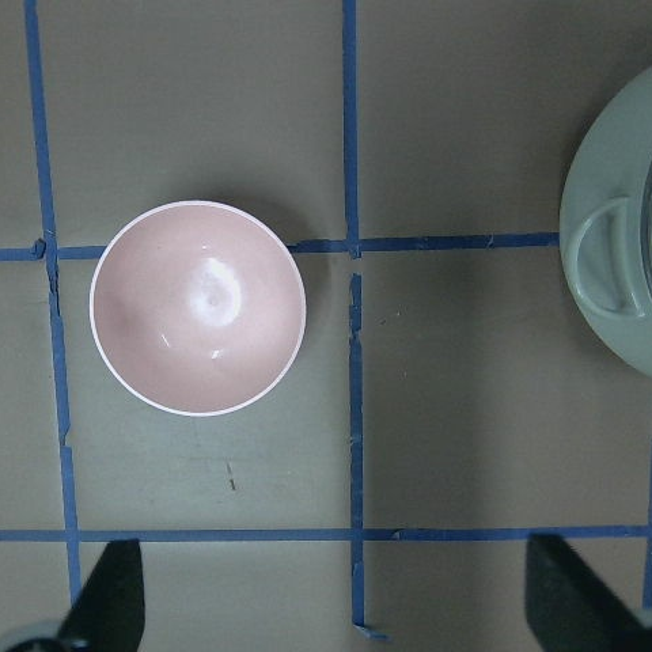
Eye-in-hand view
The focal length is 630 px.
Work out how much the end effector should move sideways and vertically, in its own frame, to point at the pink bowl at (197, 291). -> 77 mm left; 51 mm up
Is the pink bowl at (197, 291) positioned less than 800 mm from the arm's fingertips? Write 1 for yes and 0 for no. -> 1
